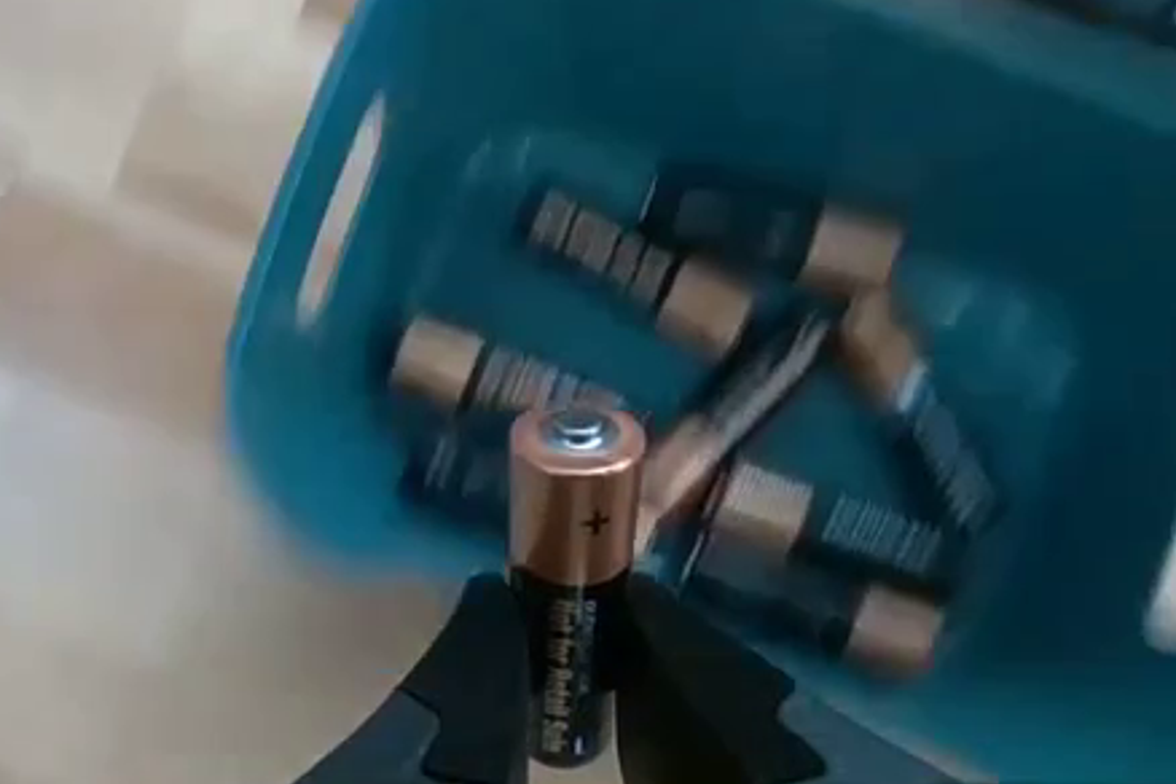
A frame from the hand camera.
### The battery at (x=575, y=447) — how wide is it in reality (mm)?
12 millimetres.

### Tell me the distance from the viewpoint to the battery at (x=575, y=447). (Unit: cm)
9.6 centimetres.

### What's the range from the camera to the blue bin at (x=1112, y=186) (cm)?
13.7 centimetres.

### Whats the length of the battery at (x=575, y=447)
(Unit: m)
0.040 metres.

